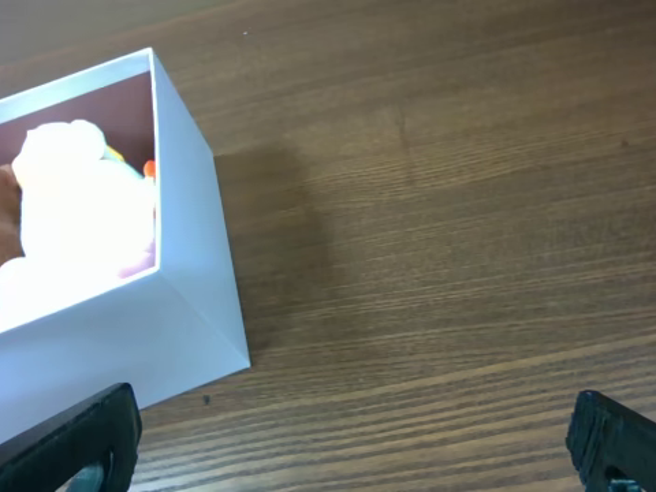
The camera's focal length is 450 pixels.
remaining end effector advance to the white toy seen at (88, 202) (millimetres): 141
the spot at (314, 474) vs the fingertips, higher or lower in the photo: lower
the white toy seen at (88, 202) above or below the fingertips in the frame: above
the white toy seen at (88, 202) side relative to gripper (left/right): left
